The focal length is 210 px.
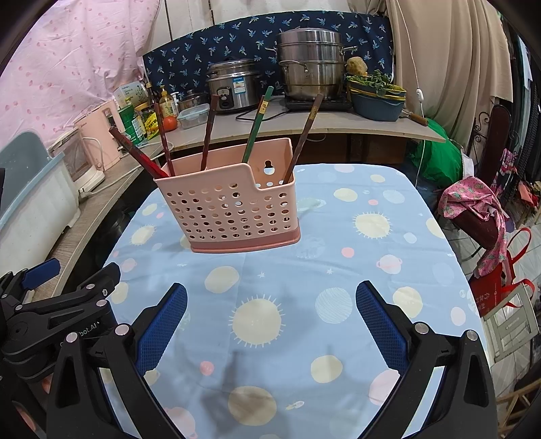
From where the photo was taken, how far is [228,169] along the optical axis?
0.748 ft

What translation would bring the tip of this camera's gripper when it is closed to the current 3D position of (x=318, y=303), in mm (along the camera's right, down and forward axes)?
(57, 59, 117)

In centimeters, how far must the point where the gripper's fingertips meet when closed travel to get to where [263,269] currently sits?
16.9

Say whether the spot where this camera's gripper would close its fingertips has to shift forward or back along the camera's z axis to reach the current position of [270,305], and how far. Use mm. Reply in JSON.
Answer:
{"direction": "forward", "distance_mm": 126}

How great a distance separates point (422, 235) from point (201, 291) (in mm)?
366

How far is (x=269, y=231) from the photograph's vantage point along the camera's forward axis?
0.305 m

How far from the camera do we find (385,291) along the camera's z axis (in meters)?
0.238

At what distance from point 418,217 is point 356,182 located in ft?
0.507

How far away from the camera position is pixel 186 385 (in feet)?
0.605

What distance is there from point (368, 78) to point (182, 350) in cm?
90.0

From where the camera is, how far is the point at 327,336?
8.41 inches

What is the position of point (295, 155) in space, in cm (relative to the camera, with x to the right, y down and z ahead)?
(3.0, -9.4, 26.4)

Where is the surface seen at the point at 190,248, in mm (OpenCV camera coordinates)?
(-143, 38, 348)

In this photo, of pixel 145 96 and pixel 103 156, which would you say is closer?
pixel 103 156

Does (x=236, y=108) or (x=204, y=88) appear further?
(x=204, y=88)

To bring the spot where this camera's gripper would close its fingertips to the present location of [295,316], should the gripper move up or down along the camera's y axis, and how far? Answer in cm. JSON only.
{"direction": "down", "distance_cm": 7.3}

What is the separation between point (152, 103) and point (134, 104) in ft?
0.379

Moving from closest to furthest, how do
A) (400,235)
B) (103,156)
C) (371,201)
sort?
(400,235)
(371,201)
(103,156)

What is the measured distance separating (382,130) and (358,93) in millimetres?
180

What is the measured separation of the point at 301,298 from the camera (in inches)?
10.05

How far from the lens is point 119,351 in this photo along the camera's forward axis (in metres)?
0.052

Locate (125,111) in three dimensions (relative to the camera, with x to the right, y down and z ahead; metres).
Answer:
(-0.602, -0.475, 0.603)

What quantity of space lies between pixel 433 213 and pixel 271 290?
112.1 centimetres

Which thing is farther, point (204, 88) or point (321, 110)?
point (204, 88)

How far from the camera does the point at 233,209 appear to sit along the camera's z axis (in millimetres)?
272

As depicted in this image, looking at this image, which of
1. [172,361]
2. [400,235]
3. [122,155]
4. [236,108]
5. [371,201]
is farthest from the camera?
[236,108]

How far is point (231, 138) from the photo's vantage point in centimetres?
63.4
